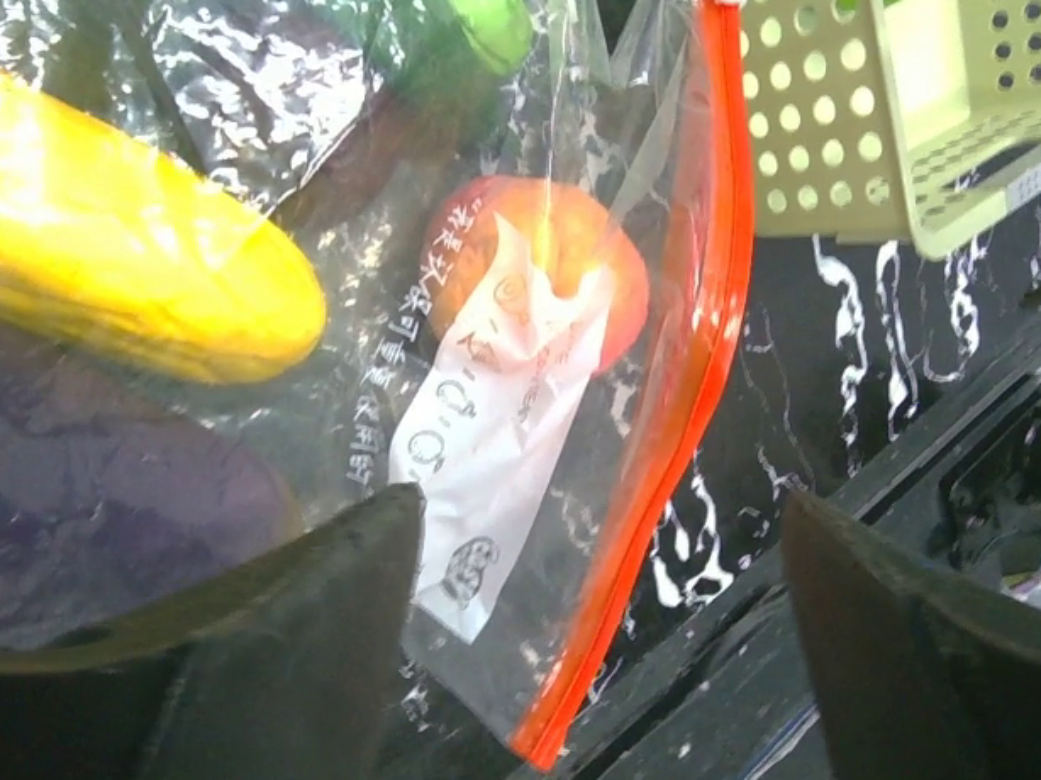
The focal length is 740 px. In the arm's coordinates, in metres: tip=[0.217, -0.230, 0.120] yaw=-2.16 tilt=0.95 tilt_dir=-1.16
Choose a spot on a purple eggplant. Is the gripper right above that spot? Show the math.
Purple eggplant: at (85, 504)
Where the gripper would land: (475, 461)
Offset right in the image ~ -0.084 m
Offset up in the image ~ 0.003 m
Image right, in the arm's axes = (cos(yaw), sin(yaw)) = (cos(-2.16), sin(-2.16)) = (-0.556, -0.831)
Image up, in the arm's axes = (-sin(yaw), cos(yaw)) = (0.831, -0.556)
Move = offset right * image right + offset up * image up = -0.084 * (-0.556, -0.831) + 0.003 * (0.831, -0.556) = (0.049, 0.068) m
Target = tip + move = (0.217, -0.230) + (0.049, 0.068) = (0.266, -0.162) m
Distance to move = sqrt(0.049**2 + 0.068**2) = 0.084 m
Lined up (within 0.02 m)? 0.084 >= 0.02, so no
